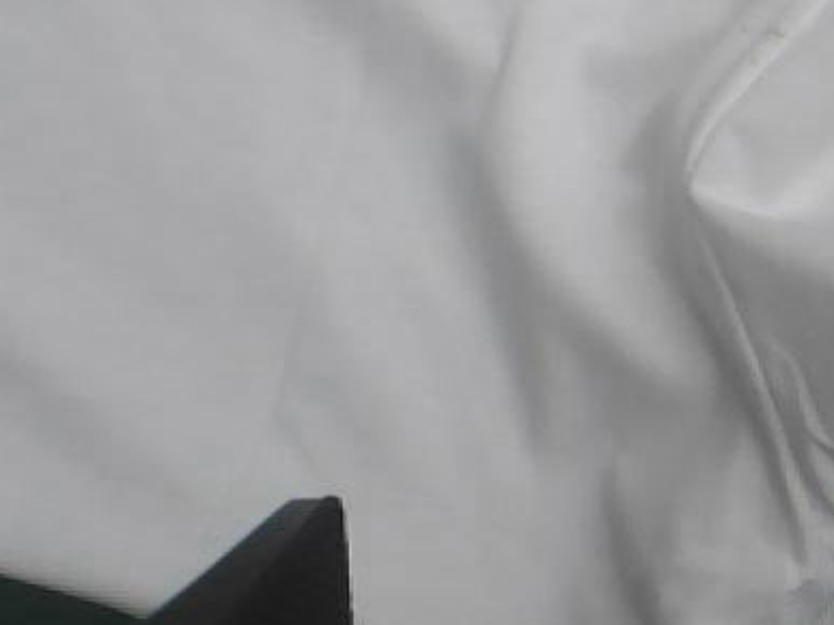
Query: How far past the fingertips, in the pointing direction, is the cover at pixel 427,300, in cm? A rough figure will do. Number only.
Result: 14
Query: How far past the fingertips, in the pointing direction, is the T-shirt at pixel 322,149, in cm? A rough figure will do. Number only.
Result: 16
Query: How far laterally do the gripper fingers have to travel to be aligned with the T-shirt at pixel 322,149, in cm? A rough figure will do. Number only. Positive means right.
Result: -7
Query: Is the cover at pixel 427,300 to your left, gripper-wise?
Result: yes
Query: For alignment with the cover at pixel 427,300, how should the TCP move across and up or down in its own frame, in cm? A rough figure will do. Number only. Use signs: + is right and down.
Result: (-4, 2)
